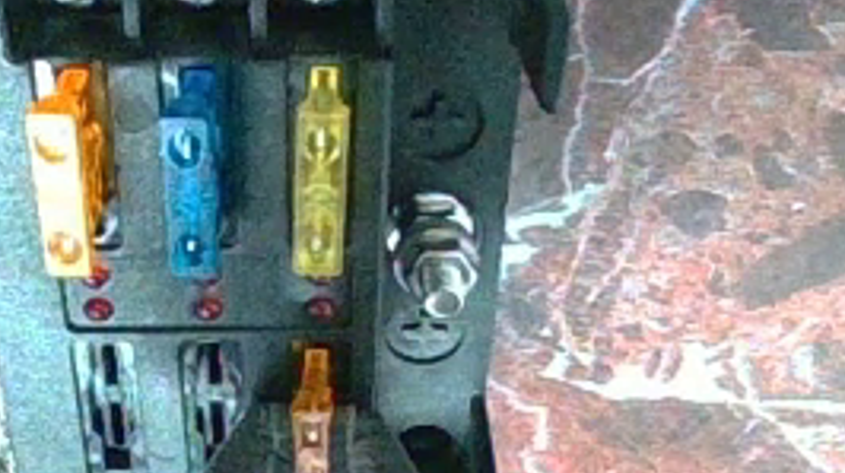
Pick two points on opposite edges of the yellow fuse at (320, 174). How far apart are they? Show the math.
Physical size ≈ 2.2 cm
Edges: (320, 68), (320, 277)
Size in the image = 277 − 68 = 209 px
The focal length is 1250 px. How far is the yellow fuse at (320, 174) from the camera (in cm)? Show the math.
Depth = focal length × physical size / size in the image = 1250 × 2.2 / 209 = 13.2 cm
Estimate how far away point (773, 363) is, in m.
0.178
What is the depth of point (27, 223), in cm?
13.2
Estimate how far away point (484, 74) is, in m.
0.133
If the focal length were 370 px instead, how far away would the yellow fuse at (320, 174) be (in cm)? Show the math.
Depth = focal length × physical size / size in the image = 370 × 2.2 / 209 = 3.9 cm
